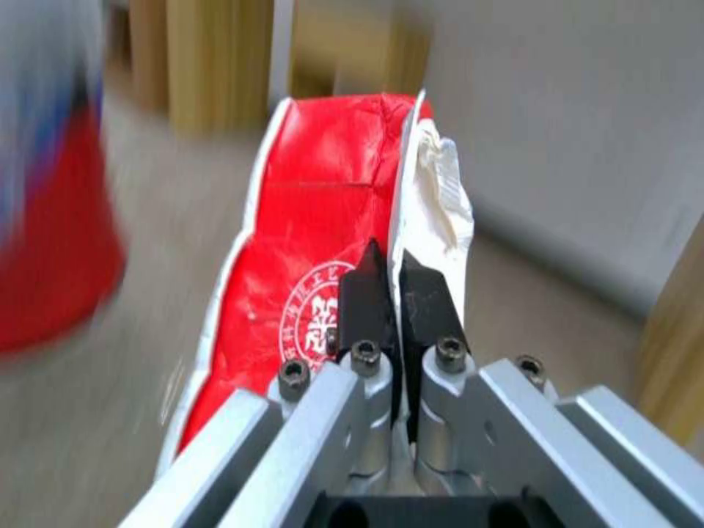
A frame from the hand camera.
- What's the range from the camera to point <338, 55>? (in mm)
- Maybe 992 mm.
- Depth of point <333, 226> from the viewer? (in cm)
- It's 16.5 cm away.
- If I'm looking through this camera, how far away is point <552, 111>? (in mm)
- It's roughly 936 mm from the lens.
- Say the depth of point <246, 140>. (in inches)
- Depth: 54.9 in.
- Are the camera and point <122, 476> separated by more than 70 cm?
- no
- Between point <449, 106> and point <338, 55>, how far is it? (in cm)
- Around 36.0 cm.
